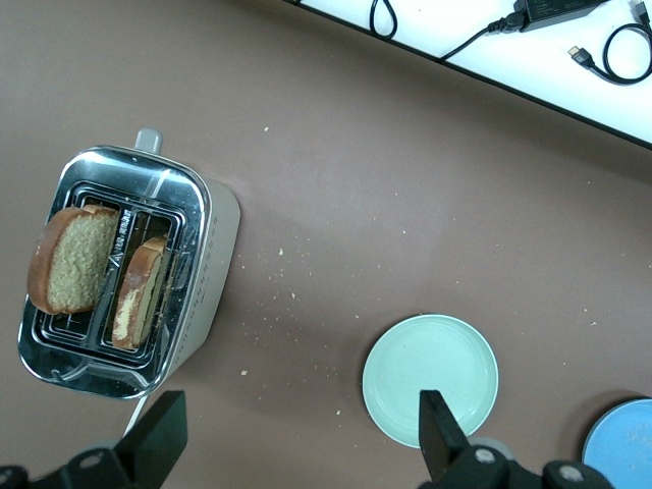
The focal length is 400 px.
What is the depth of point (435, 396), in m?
0.139
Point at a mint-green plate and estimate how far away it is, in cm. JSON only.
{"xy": [431, 351], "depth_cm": 58.5}
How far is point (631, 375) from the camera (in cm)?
60.4
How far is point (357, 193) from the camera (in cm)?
57.5
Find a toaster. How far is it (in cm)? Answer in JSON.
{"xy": [161, 199], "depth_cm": 38.4}
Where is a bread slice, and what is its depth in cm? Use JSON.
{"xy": [75, 241], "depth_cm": 36.2}
